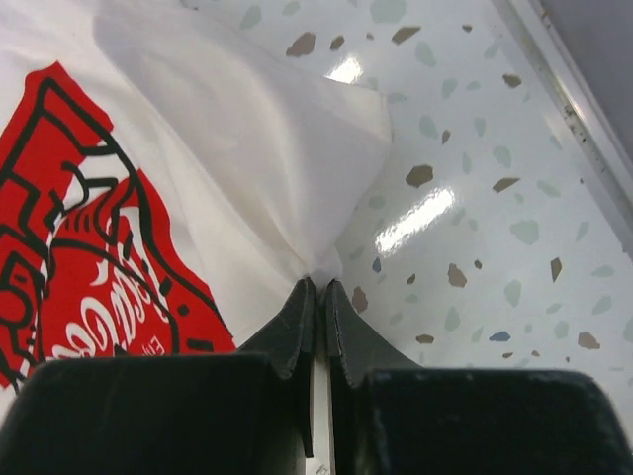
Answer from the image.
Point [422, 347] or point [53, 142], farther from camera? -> Point [422, 347] sits farther back.
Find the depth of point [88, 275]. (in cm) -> Roughly 28.0 centimeters.
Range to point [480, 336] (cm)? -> Roughly 30.0 centimeters from the viewpoint.
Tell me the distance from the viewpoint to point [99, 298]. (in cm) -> I'd estimate 28.4 centimeters.
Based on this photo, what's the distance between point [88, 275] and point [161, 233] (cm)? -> roughly 7.4 centimeters
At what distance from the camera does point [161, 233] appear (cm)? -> 25.7 centimeters, roughly.
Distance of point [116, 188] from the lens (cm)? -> Close to 25.5 centimeters.
